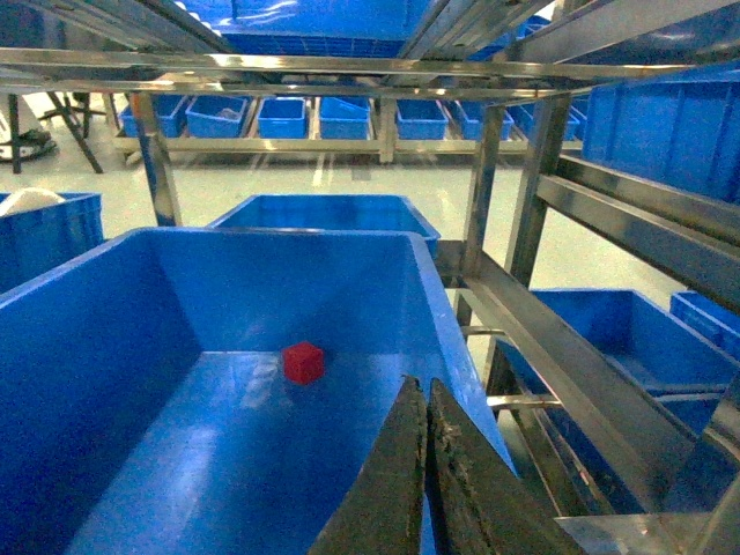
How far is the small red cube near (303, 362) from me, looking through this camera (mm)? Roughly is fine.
The small red cube near (303, 362) sits about 545 mm away.
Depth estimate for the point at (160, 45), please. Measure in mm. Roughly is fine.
The camera is 372 mm from the point at (160, 45).
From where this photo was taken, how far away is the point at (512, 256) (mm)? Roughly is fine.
The depth is 991 mm.
